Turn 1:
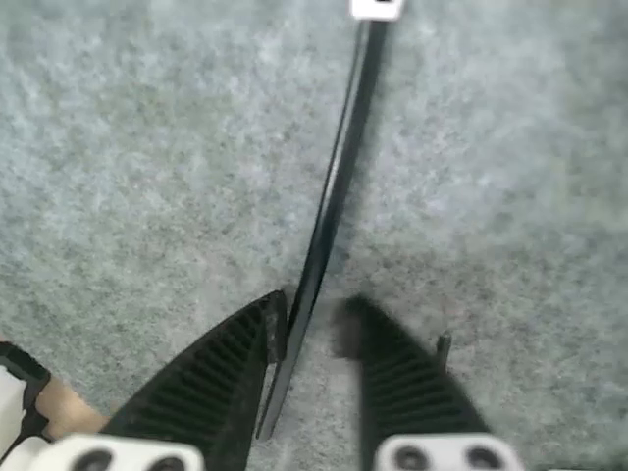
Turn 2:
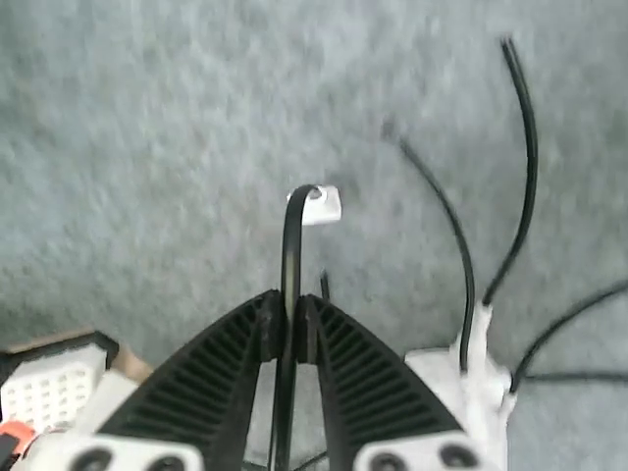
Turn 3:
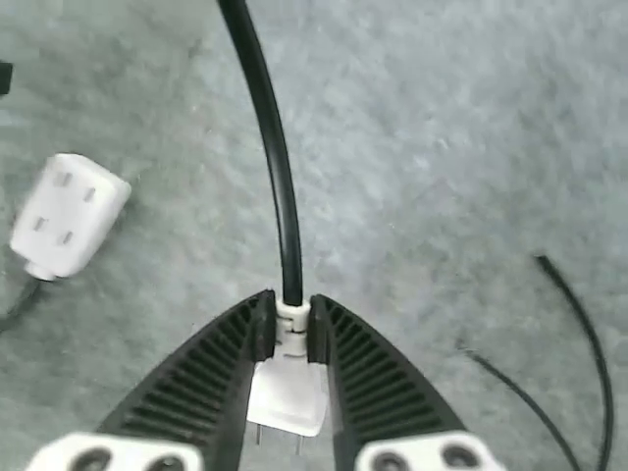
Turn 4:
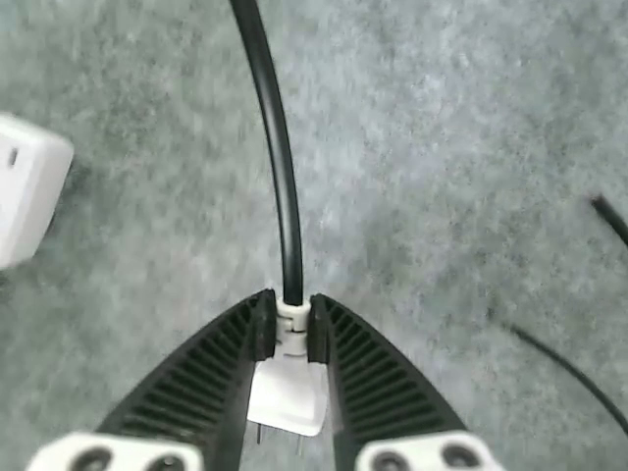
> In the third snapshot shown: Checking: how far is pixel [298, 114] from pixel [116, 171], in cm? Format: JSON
{"estimate_cm": 9.3}
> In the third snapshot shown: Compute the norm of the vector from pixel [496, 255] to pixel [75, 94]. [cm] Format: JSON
{"estimate_cm": 22.1}
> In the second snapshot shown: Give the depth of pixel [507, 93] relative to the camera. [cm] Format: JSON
{"estimate_cm": 20.2}
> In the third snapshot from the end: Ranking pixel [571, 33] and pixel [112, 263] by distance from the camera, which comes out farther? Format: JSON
{"estimate": "pixel [112, 263]"}
